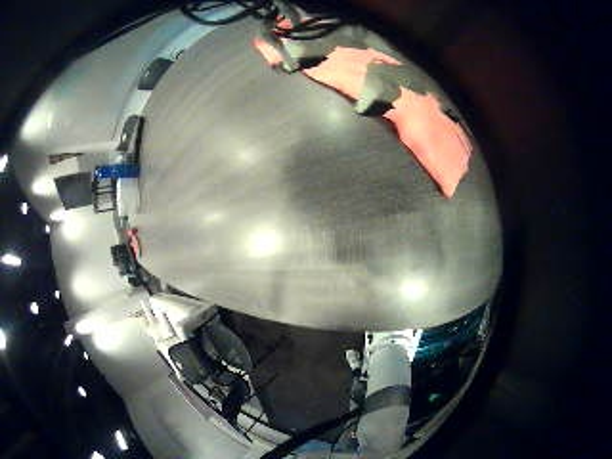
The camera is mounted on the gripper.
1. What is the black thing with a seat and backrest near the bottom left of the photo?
It looks like a black office chair.
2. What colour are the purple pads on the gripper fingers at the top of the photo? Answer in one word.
Orange
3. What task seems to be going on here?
A robot gripper seems to be held over a mostly bare grey table, but the exact task isn't clear.
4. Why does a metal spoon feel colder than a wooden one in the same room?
Metal conducts heat away from your hand faster than wood does.
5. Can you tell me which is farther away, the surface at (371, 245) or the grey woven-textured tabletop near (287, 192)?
The grey woven-textured tabletop near (287, 192)
